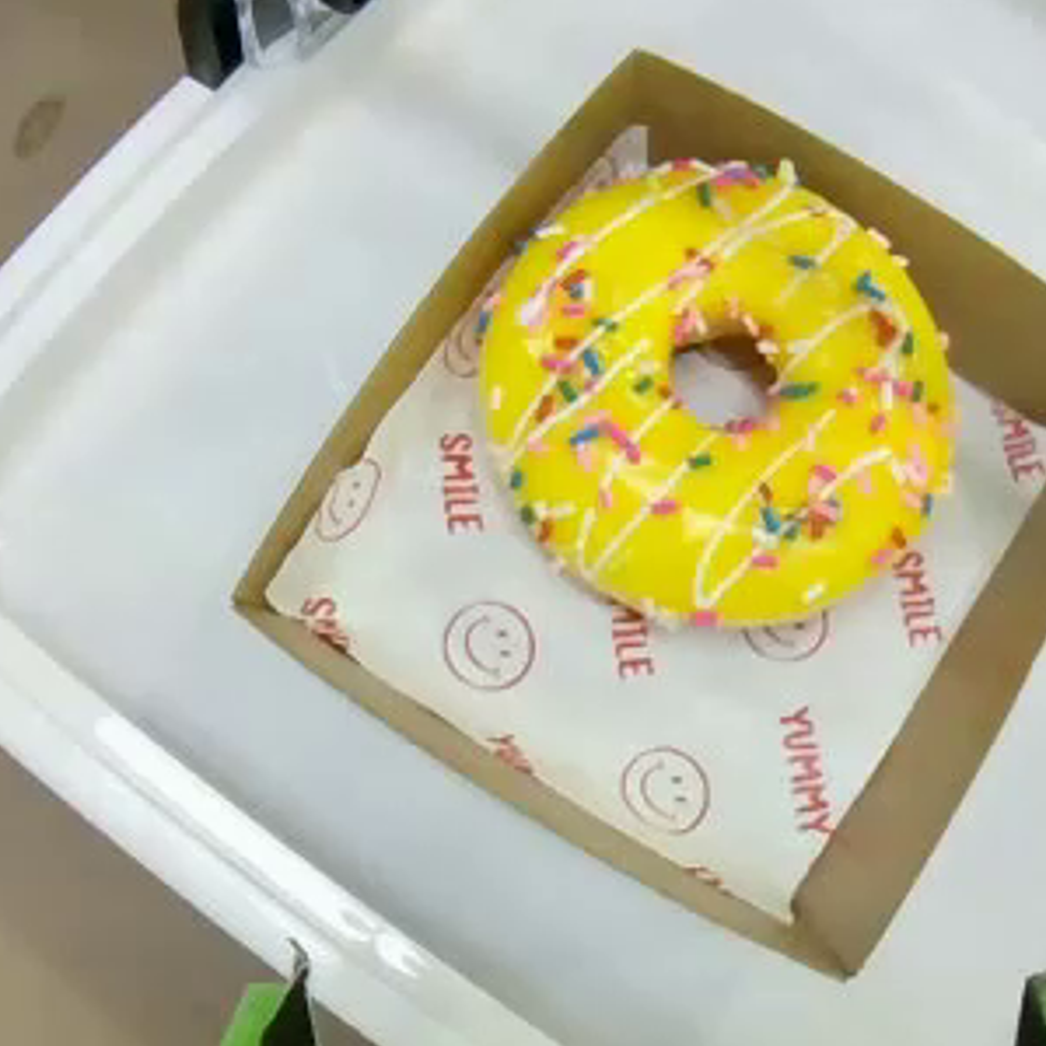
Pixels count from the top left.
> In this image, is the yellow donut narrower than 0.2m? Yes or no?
yes
